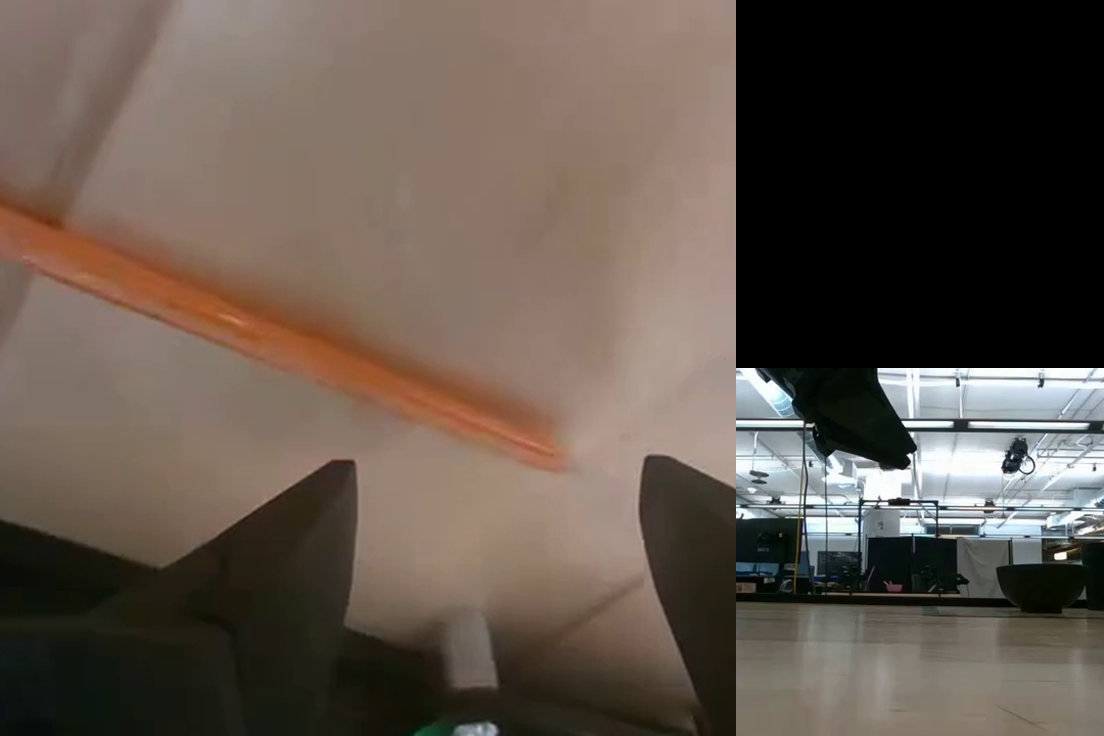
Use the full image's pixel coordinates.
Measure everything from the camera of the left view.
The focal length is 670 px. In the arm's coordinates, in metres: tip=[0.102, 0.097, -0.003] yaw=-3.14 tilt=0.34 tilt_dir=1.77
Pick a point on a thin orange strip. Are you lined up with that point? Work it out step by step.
Thin orange strip: at (203, 308)
Spot straight below the gripper: (497, 439)
Offset right in the image ~ -0.045 m
Offset up in the image ~ 0.030 m
Image right, in the arm's axes = (cos(yaw), sin(yaw)) = (cos(-3.14), sin(-3.14)) = (-1.000, -0.002)
Image up, in the arm's axes = (-sin(yaw), cos(yaw)) = (0.002, -1.000)
Move = offset right * image right + offset up * image up = -0.045 * (-1.000, -0.002) + 0.030 * (0.002, -1.000) = (0.045, -0.030) m
Target = tip + move = (0.102, 0.097) + (0.045, -0.030) = (0.147, 0.067) m
Distance to move = sqrt(0.045**2 + (-0.030)**2) = 0.054 m
Lined up (within 0.02 m)? 0.054 >= 0.02, so no
